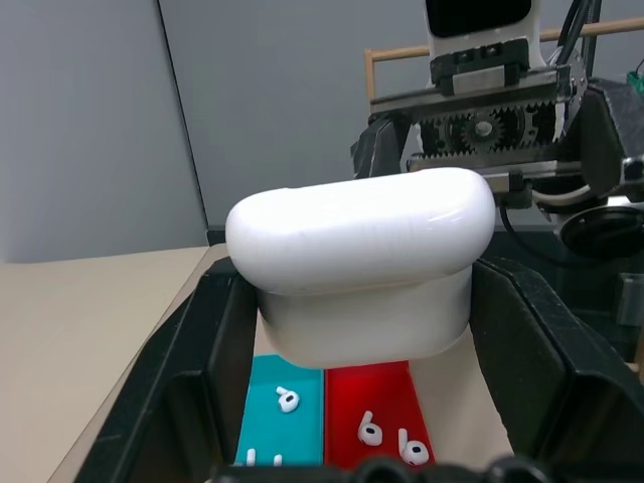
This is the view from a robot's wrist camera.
Estimate the distance that separates the surface at 305,277 and the blue tray at 277,397.
A) 6.0cm
B) 12.7cm
C) 2.8cm
D) 26.9cm
Answer:
D
Quick one: depth of the blue tray at 277,397?
A) 31.6cm
B) 16.1cm
Answer:
A
Of the surface at 512,266 and the surface at 56,412, which sits deeper in the scene?
A) the surface at 56,412
B) the surface at 512,266
Answer:
A
the surface at 305,277 vs the surface at 395,155, which is further away
A) the surface at 305,277
B) the surface at 395,155
Answer:
B
Distance of the surface at 436,143 from the lens?
A) 24.2cm
B) 7.4cm
C) 16.3cm
D) 11.0cm
Answer:
C
